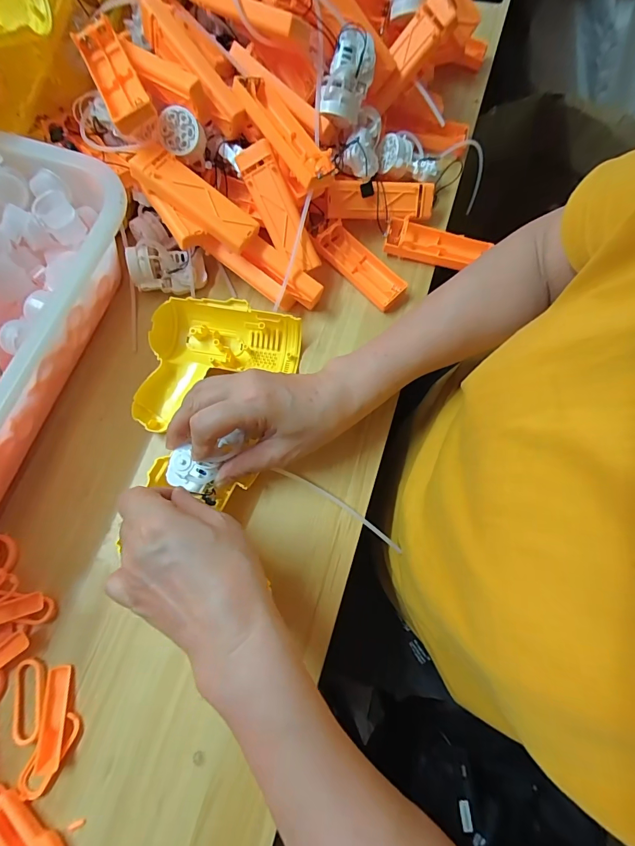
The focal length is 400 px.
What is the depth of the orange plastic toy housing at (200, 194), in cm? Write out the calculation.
Edges: (135, 154), (248, 242)
Physical size: about 12.2 cm
Size in the image = sqrt((248 - 135)^2 + (242 - 154)^2) = 143 px
Distance from the camera = focal length * physical size / size in the image = 400 * 12.2 / 143 = 34.1 cm
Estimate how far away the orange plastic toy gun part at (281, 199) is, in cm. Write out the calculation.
Edges: (248, 146), (309, 271)
Physical size: about 12.2 cm
Size in the image = sqrt((309 - 248)^2 + (271 - 146)^2) = 139 px
Distance from the camera = focal length * physical size / size in the image = 400 * 12.2 / 139 = 35.1 cm
